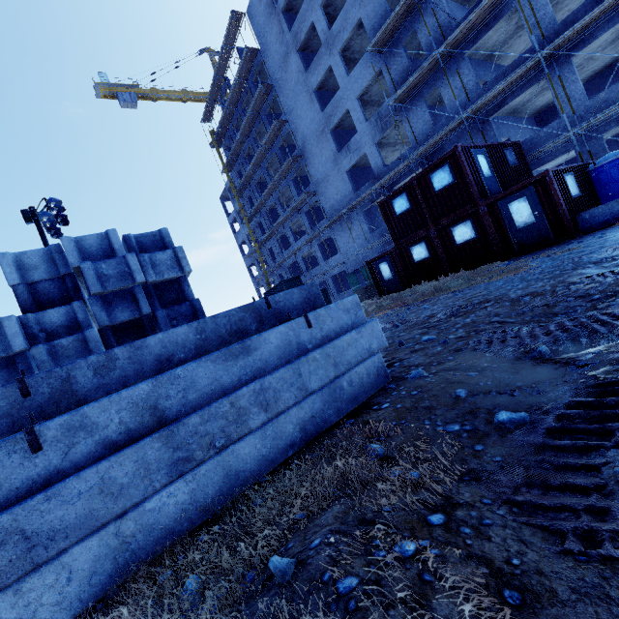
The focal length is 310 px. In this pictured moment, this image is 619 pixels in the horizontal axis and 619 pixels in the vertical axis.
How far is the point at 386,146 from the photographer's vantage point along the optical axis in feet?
91.8

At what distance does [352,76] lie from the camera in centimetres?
2488

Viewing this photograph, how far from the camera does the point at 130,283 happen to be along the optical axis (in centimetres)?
380

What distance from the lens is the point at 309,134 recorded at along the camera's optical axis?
101 feet

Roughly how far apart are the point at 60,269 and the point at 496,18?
78.7 ft

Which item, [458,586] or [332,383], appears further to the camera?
[332,383]

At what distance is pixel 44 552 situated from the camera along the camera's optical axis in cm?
182

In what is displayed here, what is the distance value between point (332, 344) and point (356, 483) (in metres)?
1.65

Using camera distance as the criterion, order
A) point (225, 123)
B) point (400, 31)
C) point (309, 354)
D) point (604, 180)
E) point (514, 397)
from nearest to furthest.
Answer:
1. point (514, 397)
2. point (309, 354)
3. point (604, 180)
4. point (400, 31)
5. point (225, 123)

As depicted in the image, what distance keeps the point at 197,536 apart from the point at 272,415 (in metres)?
1.01

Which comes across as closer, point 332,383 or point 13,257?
point 332,383

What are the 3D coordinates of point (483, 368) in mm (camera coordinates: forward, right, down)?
(3074, 1724, 591)

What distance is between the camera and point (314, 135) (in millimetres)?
30250

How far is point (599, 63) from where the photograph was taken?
1814cm

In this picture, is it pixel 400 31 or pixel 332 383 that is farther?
pixel 400 31

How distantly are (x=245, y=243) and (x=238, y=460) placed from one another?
175 ft

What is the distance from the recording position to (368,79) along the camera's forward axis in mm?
23875

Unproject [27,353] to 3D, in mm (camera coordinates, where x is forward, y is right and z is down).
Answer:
(3270, -2978, 465)

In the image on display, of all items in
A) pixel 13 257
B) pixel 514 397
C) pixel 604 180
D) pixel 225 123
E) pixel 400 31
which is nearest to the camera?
pixel 514 397

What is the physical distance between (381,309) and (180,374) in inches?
437

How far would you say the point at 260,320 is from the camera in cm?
371

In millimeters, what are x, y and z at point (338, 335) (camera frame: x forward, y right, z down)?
(3564, 340, 295)

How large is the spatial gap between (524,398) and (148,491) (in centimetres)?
282
